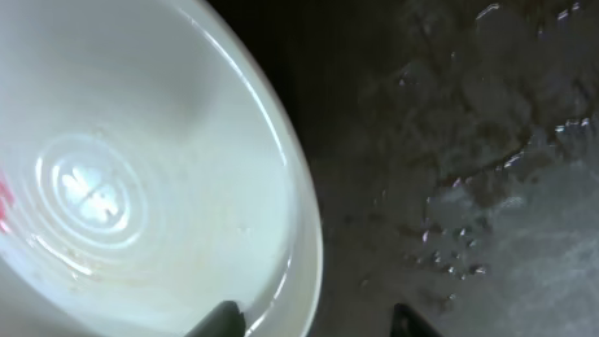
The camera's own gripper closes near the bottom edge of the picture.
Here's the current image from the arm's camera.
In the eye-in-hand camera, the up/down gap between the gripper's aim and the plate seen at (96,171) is 6 millimetres up.
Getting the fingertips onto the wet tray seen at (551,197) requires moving 69 millimetres to the right, 14 millimetres up and 35 millimetres forward.
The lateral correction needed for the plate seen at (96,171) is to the left.
